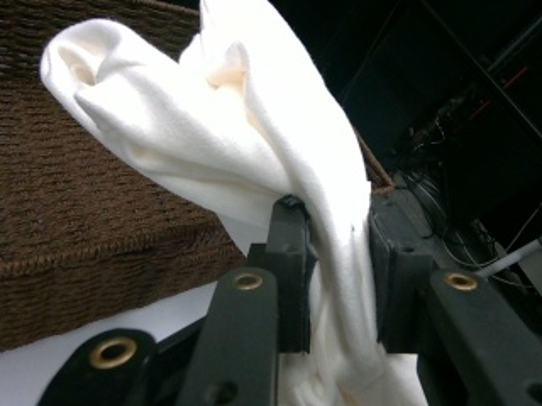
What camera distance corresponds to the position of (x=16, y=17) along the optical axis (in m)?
0.335

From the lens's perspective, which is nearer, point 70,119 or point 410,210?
point 70,119

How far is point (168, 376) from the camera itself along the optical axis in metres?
0.064

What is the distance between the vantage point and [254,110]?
9.6cm

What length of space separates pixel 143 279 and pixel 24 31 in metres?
0.255

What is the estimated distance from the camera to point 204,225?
0.251 m

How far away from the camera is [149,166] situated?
110 millimetres

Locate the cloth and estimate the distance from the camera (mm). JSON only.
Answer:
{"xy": [224, 134], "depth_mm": 95}

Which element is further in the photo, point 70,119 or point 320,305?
point 70,119

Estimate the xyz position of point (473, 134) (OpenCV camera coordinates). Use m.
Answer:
(0.971, -0.330, 1.684)

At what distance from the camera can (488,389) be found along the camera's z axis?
46 mm

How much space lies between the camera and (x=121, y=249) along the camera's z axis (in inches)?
8.54

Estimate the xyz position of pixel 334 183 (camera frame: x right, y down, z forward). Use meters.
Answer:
(0.016, -0.005, 0.094)

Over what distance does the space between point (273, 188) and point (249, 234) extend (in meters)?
0.031

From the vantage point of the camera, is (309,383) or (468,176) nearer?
(309,383)

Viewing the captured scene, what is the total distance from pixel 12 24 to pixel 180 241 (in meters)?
0.261

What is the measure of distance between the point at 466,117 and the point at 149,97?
197.7cm

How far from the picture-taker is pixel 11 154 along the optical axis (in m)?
0.342

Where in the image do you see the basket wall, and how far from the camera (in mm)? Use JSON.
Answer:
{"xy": [46, 220], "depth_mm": 323}
